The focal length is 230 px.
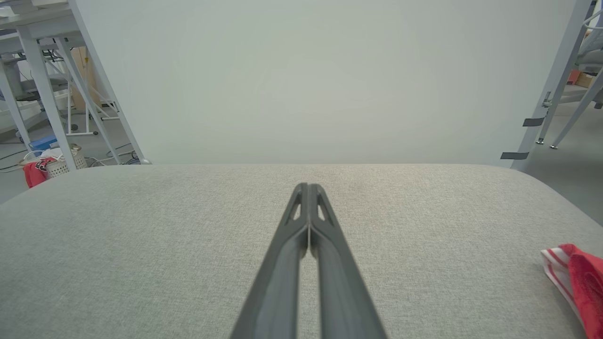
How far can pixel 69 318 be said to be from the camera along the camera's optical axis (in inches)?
8.71

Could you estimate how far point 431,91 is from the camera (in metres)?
0.550

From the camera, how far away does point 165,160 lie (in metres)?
0.818

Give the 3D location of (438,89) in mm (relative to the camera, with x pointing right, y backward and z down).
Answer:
(332, -545, -189)

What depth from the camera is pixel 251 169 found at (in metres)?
0.466

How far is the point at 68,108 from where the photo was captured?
2.237 meters

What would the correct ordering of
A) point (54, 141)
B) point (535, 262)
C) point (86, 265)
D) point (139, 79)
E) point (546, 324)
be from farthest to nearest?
point (54, 141) → point (139, 79) → point (86, 265) → point (535, 262) → point (546, 324)

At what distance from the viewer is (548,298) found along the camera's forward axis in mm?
204

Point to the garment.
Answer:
(577, 278)

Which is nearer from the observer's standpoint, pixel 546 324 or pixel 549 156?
pixel 546 324

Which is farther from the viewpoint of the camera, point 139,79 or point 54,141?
point 54,141

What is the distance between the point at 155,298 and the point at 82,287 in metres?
0.100

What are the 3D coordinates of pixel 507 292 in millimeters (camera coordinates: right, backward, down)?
(200, -213, 120)

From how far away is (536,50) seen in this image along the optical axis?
46.8cm

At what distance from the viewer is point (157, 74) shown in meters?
0.656

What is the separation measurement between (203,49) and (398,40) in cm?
48.3

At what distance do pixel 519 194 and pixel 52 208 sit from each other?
78.6 centimetres

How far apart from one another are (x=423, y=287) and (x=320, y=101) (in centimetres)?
49.1
